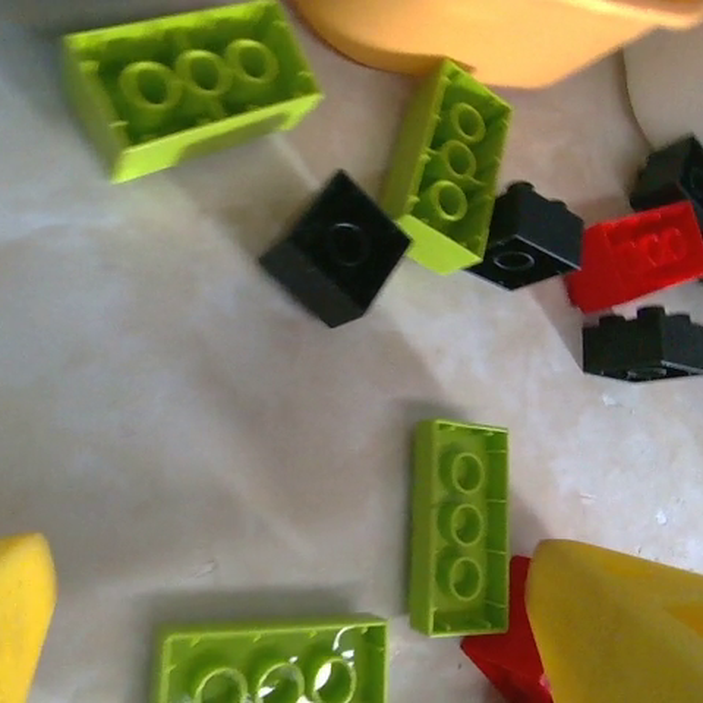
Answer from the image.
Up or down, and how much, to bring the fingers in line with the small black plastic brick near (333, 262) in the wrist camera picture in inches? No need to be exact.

1 in up in the wrist view.

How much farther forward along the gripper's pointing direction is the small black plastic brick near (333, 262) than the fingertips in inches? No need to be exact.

3 in or so.

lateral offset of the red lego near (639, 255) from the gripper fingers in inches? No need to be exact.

From here, 5 in to the right.

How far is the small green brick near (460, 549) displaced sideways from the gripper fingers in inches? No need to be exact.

I'd say 2 in to the right.

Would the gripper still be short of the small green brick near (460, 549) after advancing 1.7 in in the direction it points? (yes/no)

yes

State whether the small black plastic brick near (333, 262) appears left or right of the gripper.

Should be right.

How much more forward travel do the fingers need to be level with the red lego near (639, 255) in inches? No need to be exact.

Around 6 in to go.

